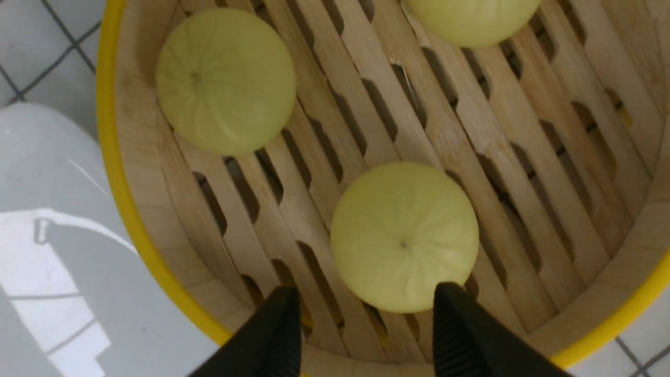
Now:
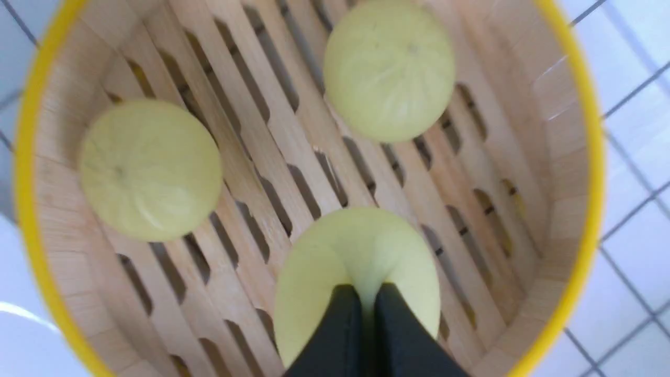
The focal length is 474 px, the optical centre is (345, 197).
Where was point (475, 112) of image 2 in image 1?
[573, 14]
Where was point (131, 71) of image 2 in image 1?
out of view
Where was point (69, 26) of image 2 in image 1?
out of view
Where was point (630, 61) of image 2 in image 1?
out of view
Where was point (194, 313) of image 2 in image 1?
[267, 234]
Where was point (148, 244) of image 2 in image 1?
[223, 162]
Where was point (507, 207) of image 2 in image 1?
[612, 120]
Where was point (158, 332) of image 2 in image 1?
[233, 250]
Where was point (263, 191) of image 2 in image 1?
[336, 109]
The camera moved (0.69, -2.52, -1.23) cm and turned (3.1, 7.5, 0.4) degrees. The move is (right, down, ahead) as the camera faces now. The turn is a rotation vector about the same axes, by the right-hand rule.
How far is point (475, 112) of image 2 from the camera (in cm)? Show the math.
In image 1: (573, 14)
Lens distortion: small
With the camera's turn undone = (573, 14) rotated by (-3.1, -7.5, -0.4) degrees = (496, 50)
Shift in y = 50 - 112 = -62 px
Pixels from centre = 50 - 197 = -147 px
Depth = (focal length × move down - pixels from centre × move ahead) / shift = (474 × (-2.52) - (-147) × (-1.23)) / (-62) = (-1194.48 - 180.81) / (-62) = -1375.29 / (-62) = 22.2 cm
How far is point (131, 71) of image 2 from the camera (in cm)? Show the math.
In image 1: out of view, so can't triangulate
Depth ≈ 21.9 cm
